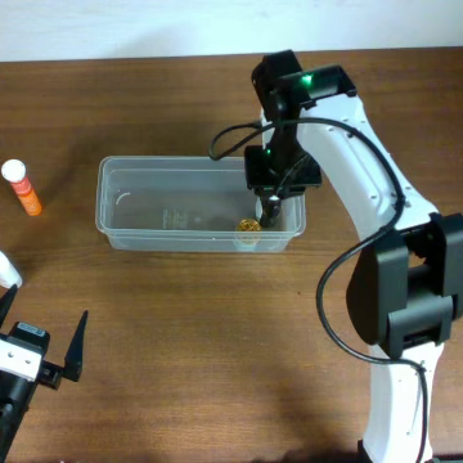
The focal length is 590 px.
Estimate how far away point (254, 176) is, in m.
0.802
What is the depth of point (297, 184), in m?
0.801
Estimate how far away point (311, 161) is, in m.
0.816
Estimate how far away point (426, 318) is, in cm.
55.0
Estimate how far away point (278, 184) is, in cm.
79.9
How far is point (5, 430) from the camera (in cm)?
66.5
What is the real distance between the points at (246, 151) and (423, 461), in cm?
44.1
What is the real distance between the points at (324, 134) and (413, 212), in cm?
12.6
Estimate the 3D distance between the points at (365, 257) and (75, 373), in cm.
37.3
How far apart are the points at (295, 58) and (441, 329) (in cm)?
36.6
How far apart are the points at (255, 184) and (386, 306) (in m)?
0.307
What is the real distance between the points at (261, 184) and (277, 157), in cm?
5.2
